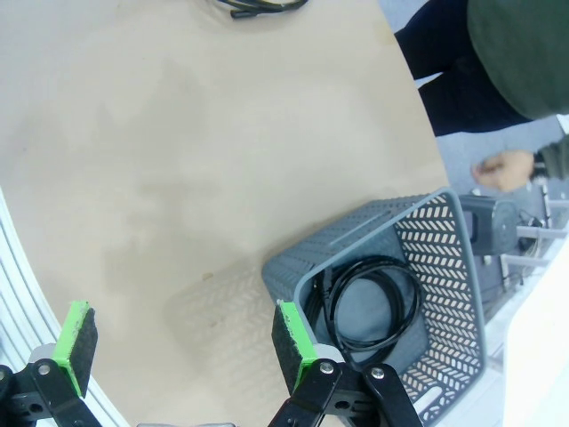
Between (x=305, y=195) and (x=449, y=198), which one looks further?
(x=305, y=195)

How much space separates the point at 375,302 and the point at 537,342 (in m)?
0.66

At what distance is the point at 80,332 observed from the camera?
9.8 cm

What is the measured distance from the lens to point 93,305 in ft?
1.01

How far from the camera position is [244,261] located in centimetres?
36.5

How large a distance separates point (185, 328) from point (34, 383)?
286mm

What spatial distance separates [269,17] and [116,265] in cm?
35.9

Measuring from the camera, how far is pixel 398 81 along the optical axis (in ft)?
1.43

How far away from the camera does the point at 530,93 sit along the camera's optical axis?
0.46 metres

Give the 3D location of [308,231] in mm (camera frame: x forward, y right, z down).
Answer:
(391, 30, 14)

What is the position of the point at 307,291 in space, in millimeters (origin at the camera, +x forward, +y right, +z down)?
(404, 29, 91)

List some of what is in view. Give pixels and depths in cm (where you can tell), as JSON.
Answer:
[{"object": "coiled cable", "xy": [372, 302]}, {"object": "basket", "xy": [426, 240], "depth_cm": 40.4}]

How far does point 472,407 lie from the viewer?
1186 millimetres

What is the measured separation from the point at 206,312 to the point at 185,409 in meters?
0.14

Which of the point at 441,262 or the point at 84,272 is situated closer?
the point at 84,272

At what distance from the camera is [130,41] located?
309 millimetres

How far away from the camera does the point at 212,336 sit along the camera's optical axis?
1.159ft

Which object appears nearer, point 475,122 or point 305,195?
point 305,195
